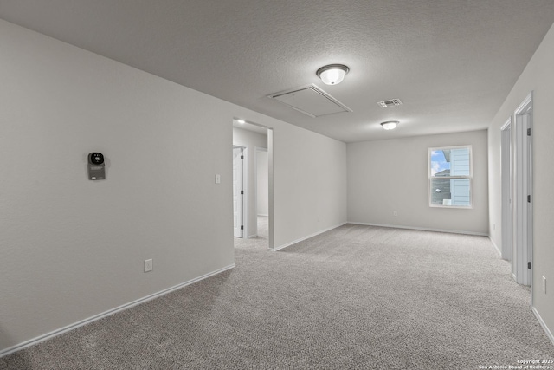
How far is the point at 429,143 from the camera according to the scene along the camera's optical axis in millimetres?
6629

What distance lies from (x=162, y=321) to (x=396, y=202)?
6.42 metres

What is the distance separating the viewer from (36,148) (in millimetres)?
2094

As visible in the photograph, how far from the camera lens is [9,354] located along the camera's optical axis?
1930mm

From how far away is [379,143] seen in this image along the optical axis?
24.0 ft

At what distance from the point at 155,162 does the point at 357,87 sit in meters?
2.56

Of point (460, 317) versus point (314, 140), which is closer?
point (460, 317)

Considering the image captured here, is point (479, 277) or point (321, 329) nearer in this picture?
point (321, 329)

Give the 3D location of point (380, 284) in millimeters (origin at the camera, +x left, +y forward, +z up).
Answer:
(-1257, 3201, -1209)

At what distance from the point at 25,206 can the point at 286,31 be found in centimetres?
244

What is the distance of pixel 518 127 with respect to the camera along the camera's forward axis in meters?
3.01

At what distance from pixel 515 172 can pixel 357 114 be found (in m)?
2.32

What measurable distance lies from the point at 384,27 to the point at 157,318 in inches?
124

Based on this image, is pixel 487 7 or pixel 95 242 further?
pixel 95 242

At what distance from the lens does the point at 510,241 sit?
4.03 m

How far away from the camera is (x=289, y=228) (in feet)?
17.3

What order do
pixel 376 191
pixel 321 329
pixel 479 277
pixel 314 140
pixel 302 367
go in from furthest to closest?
pixel 376 191, pixel 314 140, pixel 479 277, pixel 321 329, pixel 302 367

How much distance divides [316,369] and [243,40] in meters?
2.54

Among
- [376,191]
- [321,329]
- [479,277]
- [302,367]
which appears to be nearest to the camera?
[302,367]

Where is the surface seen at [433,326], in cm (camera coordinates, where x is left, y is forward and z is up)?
(-134, 226, -121)

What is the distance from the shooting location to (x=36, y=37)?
2.10 metres

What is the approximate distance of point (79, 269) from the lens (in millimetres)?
2316

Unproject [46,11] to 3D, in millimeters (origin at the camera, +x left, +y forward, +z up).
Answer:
(1607, 1836, 1206)
